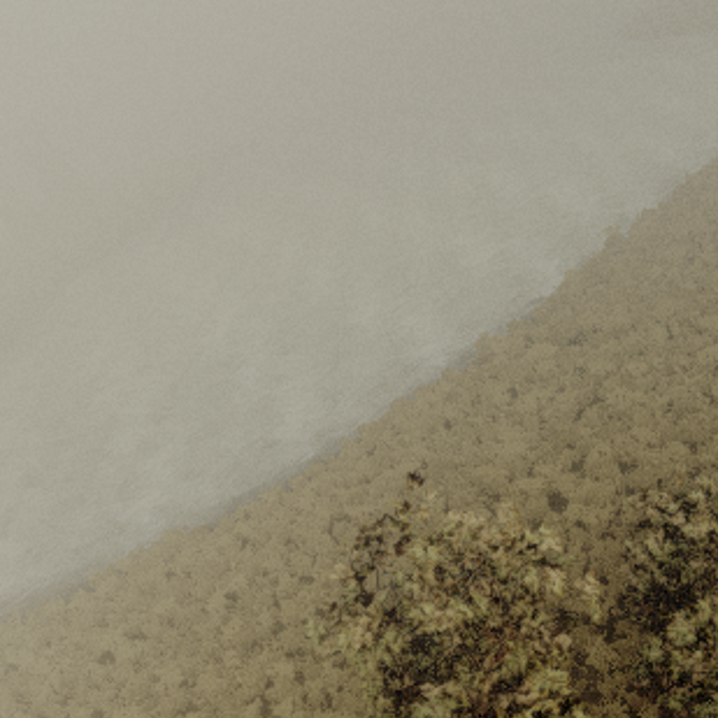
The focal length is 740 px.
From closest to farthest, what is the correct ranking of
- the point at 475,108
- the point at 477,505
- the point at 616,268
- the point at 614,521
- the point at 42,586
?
the point at 614,521 < the point at 477,505 < the point at 42,586 < the point at 616,268 < the point at 475,108

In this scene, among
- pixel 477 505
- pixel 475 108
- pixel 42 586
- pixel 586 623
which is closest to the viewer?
pixel 586 623

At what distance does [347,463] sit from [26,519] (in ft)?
37.8

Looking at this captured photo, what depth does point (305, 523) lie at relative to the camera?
17.9 meters

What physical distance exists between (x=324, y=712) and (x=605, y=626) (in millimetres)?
5440

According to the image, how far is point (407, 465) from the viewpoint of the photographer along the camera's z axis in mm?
18328

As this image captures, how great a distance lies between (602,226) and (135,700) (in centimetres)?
2293

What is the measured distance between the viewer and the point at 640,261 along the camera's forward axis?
24004 millimetres

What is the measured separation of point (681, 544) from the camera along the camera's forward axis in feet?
35.6

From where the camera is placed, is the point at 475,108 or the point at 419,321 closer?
the point at 419,321

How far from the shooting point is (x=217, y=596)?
16.4 m

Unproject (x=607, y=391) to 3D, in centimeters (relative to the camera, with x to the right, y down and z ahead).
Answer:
(620, 88, 1834)

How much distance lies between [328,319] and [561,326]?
11.3m

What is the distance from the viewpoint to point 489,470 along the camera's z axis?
16.7 meters

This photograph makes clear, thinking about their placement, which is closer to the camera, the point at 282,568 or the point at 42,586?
the point at 282,568

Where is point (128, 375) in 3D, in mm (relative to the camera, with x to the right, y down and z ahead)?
(-9791, 848, 32169)

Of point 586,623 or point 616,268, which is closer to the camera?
point 586,623

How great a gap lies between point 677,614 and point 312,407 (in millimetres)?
15257

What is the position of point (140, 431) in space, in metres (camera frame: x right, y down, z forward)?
(-7.88, 2.72, 27.02)
